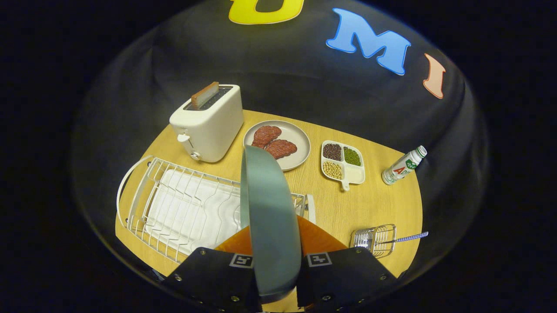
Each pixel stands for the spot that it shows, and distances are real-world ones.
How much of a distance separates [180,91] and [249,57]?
0.395 meters

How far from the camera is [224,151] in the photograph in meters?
0.377

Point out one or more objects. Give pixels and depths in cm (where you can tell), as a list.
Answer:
- dish rack (174, 204): 27.4 cm
- spoon (402, 239)
- basket (376, 240)
- grey-green plate (270, 217)

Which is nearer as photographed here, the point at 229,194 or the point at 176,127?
the point at 176,127

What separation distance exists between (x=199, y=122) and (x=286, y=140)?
0.264 meters

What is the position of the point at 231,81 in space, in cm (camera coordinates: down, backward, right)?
(-37.7, -46.9, -21.1)

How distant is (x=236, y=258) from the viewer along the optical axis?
6.0cm

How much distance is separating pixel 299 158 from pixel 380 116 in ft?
1.611

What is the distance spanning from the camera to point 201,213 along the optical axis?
281 millimetres

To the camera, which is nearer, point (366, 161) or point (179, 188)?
point (179, 188)

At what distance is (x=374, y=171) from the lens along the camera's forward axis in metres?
0.445

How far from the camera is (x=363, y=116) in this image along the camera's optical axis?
55.3 cm

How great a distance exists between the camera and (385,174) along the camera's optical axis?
1.335ft

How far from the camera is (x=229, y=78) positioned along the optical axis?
45.6cm

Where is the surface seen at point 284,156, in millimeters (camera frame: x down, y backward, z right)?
(-19, -417, 3)

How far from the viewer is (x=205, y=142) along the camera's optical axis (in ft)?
0.971

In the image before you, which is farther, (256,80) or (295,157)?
(256,80)

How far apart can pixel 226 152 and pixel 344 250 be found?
0.411 m
